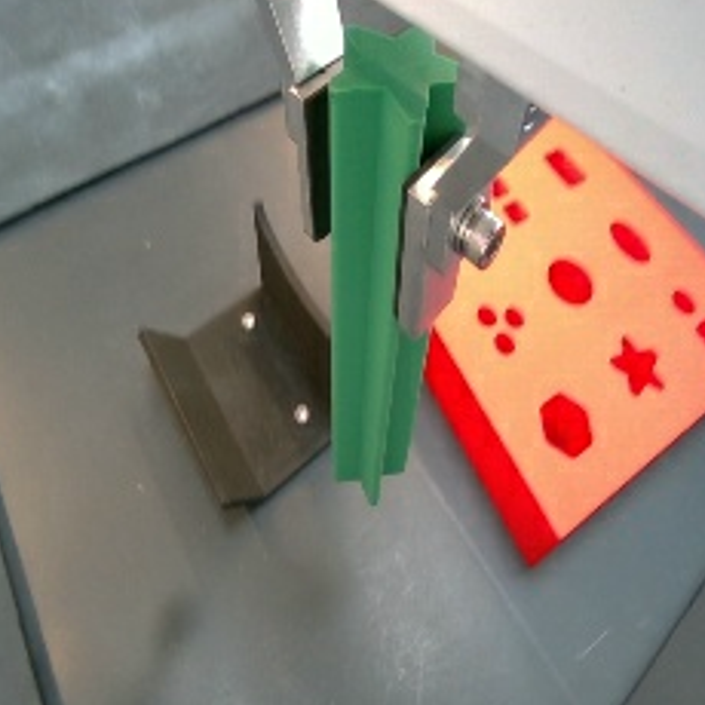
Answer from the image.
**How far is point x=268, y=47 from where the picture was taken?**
501 millimeters

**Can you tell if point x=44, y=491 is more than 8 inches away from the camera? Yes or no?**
yes

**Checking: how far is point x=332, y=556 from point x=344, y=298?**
193 millimeters

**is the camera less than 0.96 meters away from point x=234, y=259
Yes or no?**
yes

